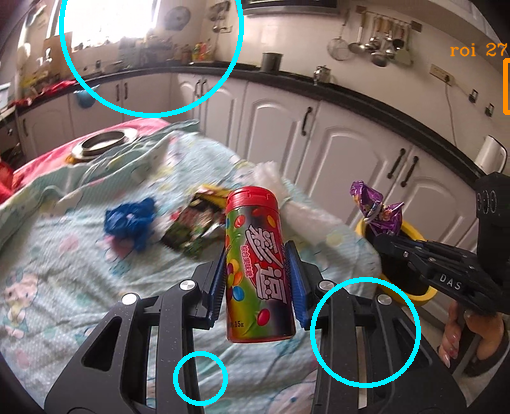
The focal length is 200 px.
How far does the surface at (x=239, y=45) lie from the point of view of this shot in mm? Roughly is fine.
The depth is 1330 mm.
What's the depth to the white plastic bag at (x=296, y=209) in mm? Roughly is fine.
It's about 245 mm away.
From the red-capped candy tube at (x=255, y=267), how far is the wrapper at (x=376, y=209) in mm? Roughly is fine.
Best guess: 139 mm.
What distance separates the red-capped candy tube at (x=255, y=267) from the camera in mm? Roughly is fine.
It's about 91 mm away.
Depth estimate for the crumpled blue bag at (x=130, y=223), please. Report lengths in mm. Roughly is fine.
Looks like 207 mm.
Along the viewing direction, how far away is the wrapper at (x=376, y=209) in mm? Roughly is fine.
Depth: 162 mm.
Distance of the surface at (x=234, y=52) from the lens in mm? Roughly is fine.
About 1396 mm.
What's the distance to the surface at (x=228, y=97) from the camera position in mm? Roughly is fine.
Roughly 966 mm.
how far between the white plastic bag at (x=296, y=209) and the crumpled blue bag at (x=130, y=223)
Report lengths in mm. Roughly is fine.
approx 209 mm
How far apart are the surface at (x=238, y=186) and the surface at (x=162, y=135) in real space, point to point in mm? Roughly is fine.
I'd say 266 mm.
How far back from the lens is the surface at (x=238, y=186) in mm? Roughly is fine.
Approximately 343 mm.
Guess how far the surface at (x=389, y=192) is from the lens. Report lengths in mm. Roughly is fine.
Maybe 618 mm.
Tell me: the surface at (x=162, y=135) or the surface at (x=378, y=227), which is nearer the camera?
Looks like the surface at (x=378, y=227).
